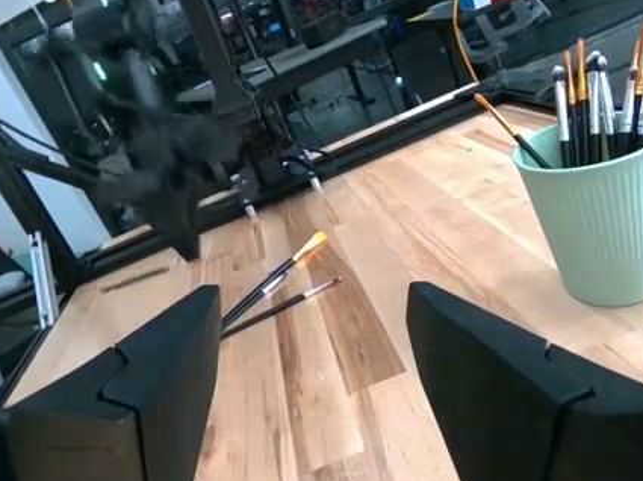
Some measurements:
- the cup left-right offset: 169 mm to the right
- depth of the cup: 278 mm
